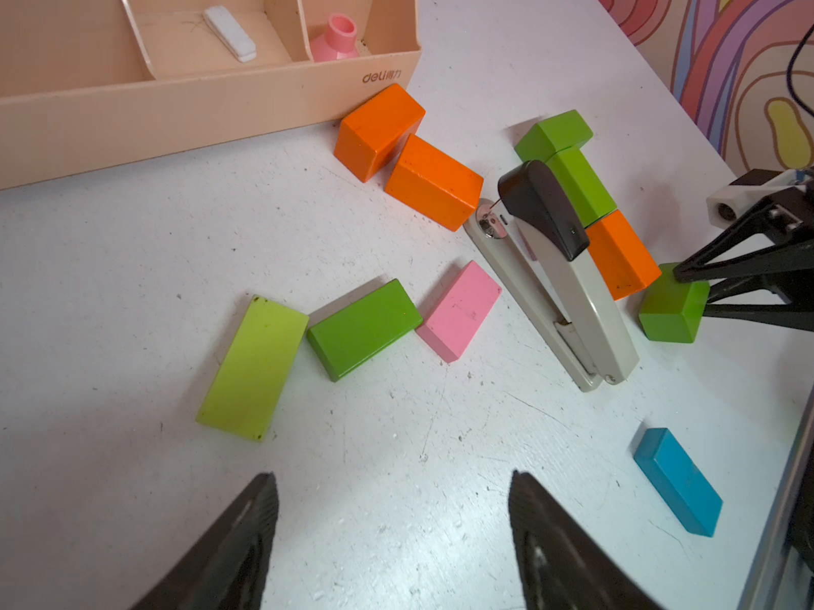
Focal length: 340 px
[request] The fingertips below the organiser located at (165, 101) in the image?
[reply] Yes.
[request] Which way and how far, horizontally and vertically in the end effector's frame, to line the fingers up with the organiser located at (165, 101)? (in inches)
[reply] Move 4.2 in left and 3.7 in up.
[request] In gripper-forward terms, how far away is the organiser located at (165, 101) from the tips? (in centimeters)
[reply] 12.1 cm along the approach axis.
